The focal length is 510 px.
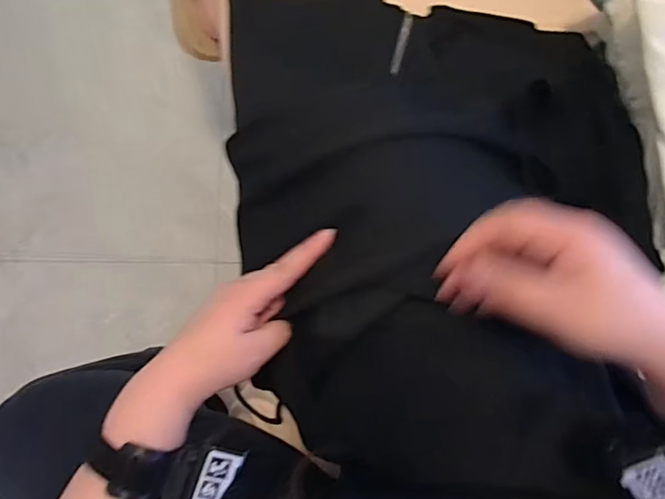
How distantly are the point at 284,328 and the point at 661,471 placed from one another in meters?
0.259

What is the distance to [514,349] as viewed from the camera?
364 millimetres

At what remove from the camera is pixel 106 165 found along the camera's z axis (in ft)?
3.635

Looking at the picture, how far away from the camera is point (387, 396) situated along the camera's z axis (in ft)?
1.299

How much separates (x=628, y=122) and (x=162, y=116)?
888 mm

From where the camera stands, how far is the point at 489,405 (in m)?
0.370

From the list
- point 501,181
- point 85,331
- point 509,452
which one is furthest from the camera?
point 85,331

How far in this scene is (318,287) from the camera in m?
0.387

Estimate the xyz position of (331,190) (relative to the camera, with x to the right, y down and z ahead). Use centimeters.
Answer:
(0.0, -4.6, 40.0)

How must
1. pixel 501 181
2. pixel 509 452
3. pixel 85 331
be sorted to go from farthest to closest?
pixel 85 331, pixel 501 181, pixel 509 452

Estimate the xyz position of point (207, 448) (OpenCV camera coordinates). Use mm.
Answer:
(-90, 143, 371)

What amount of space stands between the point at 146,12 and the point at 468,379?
1.015 m

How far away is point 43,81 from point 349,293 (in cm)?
108.1

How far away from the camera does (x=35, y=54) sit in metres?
1.128

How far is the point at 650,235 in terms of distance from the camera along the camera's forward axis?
1.511ft

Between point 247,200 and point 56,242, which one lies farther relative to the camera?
point 56,242

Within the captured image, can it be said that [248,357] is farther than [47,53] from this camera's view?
No

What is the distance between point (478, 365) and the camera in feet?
1.235

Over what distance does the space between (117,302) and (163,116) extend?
39.5cm

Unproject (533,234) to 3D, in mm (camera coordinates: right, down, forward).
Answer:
(113, -8, 283)

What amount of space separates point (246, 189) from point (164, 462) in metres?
0.225

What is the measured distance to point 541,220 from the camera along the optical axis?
11.23 inches

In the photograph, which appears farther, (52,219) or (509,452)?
(52,219)
